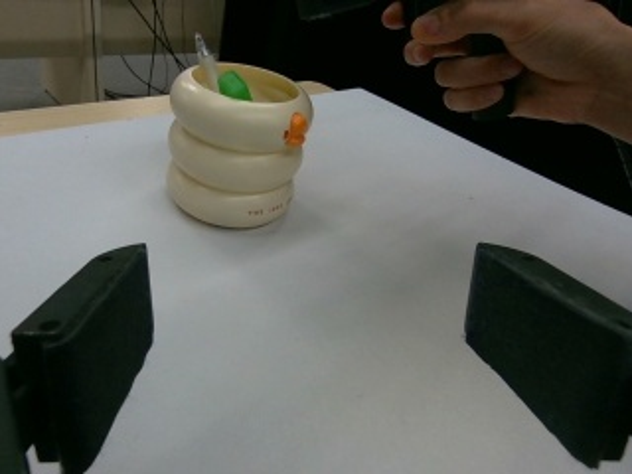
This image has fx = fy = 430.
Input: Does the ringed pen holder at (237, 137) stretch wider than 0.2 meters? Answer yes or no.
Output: No.
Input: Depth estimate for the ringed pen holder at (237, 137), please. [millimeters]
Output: About 277 millimeters.
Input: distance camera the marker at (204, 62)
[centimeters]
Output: About 31.3 centimeters.
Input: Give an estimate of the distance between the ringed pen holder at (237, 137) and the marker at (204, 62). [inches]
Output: About 3.1 inches.
